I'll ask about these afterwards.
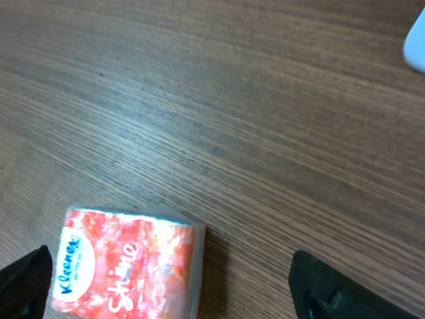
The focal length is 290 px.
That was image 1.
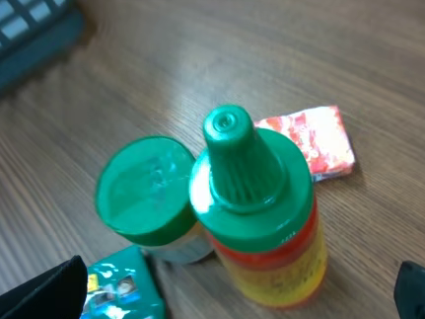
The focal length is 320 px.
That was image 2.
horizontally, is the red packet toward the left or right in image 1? left
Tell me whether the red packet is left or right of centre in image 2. right
